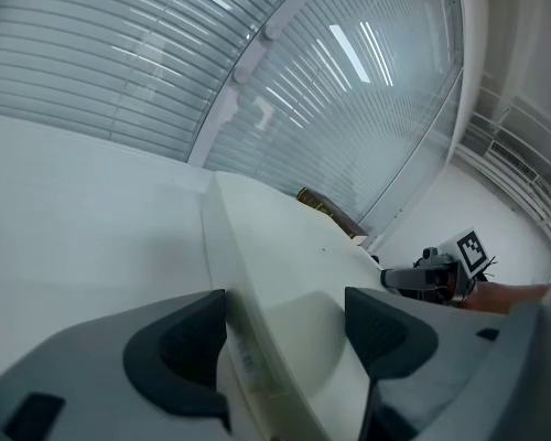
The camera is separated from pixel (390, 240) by 2751 mm.
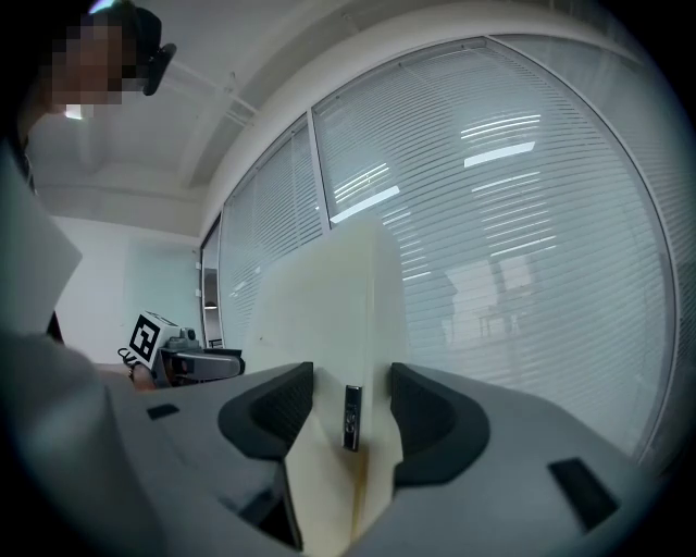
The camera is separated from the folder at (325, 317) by 117 mm.
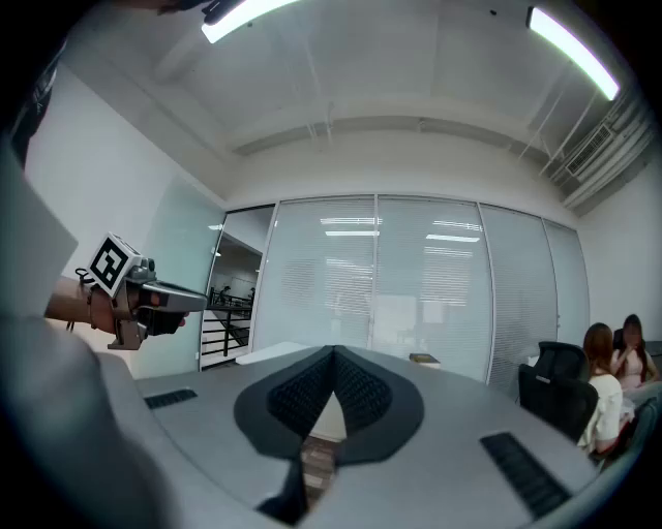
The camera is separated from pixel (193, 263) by 1580 mm.
